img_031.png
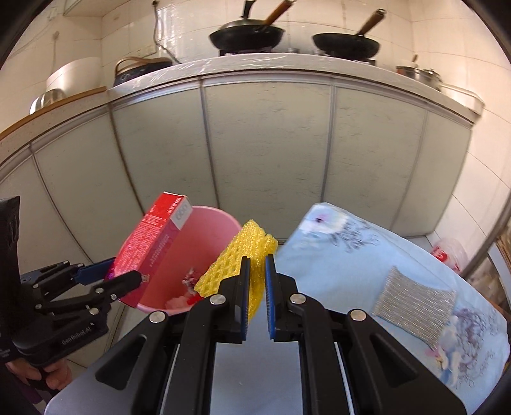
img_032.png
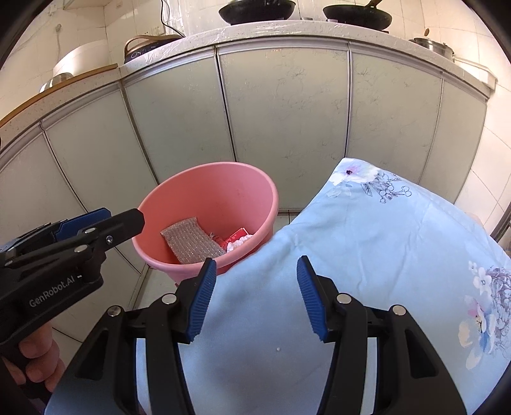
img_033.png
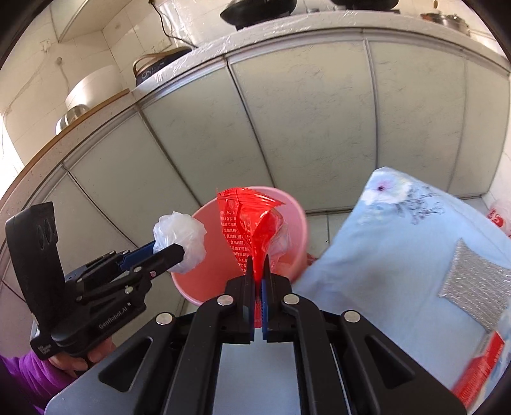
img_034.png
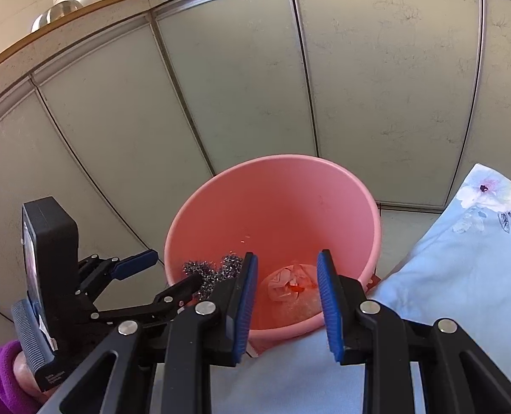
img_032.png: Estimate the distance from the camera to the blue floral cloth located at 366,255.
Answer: 19 centimetres
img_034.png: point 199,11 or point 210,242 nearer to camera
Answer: point 210,242
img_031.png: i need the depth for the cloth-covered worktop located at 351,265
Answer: 26 centimetres
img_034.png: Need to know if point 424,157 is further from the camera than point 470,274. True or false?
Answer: true
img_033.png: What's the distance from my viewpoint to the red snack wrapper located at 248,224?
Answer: 12 centimetres
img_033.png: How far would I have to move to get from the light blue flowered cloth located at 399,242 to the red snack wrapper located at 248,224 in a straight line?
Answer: 20 centimetres
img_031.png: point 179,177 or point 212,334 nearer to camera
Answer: point 212,334
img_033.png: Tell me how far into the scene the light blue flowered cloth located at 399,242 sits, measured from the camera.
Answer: 20 centimetres
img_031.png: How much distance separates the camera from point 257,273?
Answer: 12 centimetres
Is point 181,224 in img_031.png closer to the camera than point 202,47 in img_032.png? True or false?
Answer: true
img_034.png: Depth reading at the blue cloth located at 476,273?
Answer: 16 centimetres
